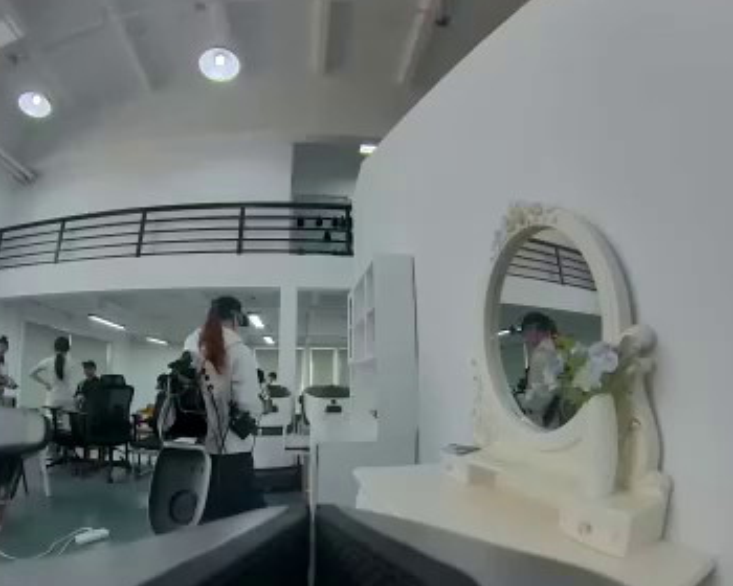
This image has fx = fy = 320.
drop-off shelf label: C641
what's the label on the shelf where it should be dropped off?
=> shelf label C641
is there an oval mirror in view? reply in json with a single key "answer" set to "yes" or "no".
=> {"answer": "yes"}
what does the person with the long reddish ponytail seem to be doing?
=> standing and using a headset and wearable gear
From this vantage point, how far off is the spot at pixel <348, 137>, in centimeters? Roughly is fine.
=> 454 cm
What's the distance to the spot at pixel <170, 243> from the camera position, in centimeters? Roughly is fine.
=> 392 cm
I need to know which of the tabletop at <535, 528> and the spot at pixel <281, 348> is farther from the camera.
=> the spot at pixel <281, 348>
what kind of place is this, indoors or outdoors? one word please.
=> indoors
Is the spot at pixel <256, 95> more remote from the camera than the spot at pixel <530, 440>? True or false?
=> true
